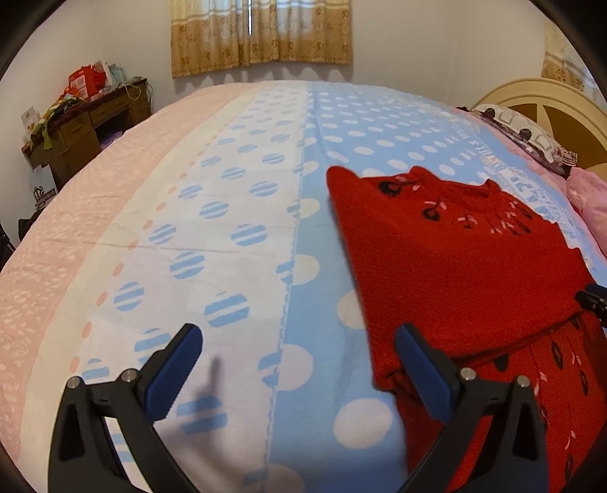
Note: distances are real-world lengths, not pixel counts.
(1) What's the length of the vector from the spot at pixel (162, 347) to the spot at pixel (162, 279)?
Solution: 59 mm.
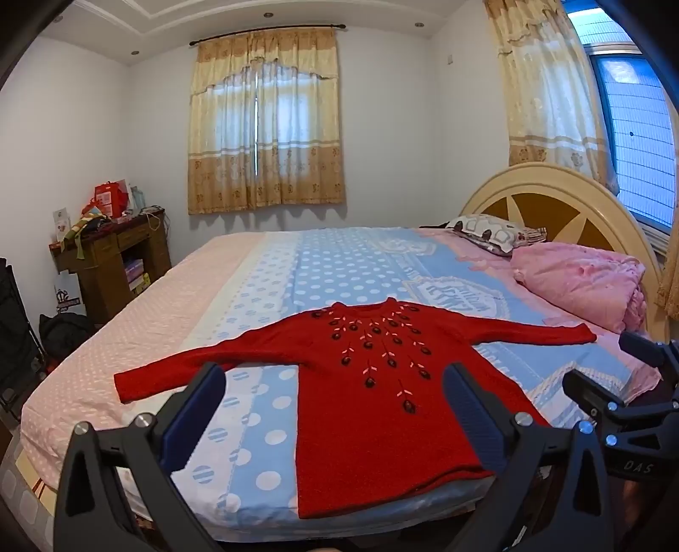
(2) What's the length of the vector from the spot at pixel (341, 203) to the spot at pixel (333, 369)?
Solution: 2112 mm.
